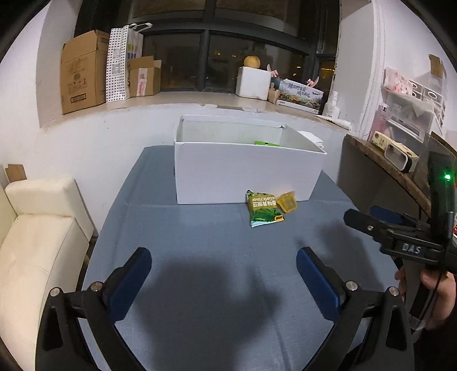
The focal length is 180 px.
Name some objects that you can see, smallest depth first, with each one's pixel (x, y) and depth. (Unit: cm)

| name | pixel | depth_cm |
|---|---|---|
| white foam box | [218, 159] | 27.1 |
| green snack packet | [263, 209] | 30.4 |
| brown cardboard box | [144, 72] | 61.9 |
| orange round fruit | [252, 61] | 74.5 |
| white plastic bottle | [330, 110] | 74.6 |
| white foam box | [251, 82] | 79.1 |

